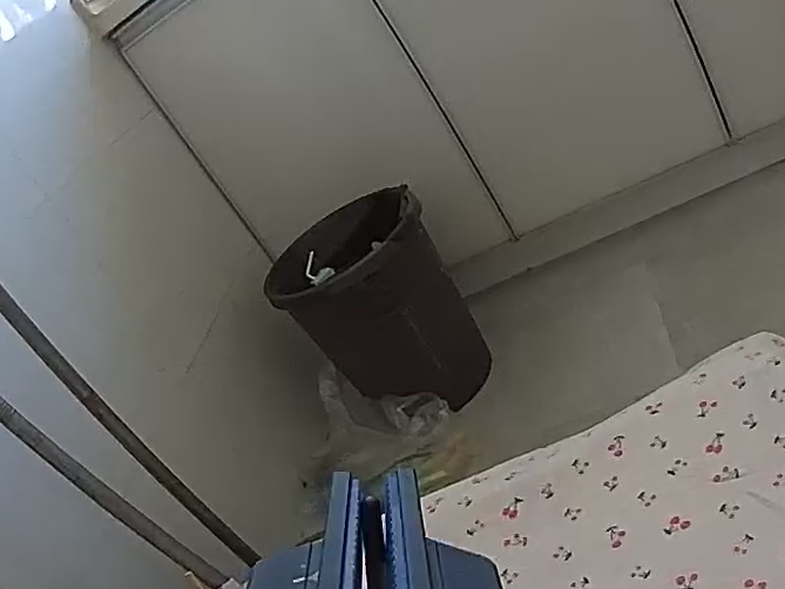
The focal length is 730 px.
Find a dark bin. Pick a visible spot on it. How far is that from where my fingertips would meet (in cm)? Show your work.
Where the fingertips would meet: at (380, 517), depth: about 12.9 cm
Dark bin: at (390, 318), depth: about 98.6 cm
Ahead = object depth - fingertip depth = 98.6 - 12.9 = 85.7 cm
Right of the fingertips: about 2.1 cm
Down from the fingertips: about -3.5 cm
Distance = sqrt(ahead^2 + right^2 + down^2) = sqrt(85.7^2 + 2.1^2 + (-3.5)^2) = 85.8 cm
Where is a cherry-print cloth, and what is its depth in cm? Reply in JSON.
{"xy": [782, 519], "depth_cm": 36.7}
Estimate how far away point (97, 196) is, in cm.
93.7
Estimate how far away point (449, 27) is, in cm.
101.0
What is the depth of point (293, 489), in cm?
106.9
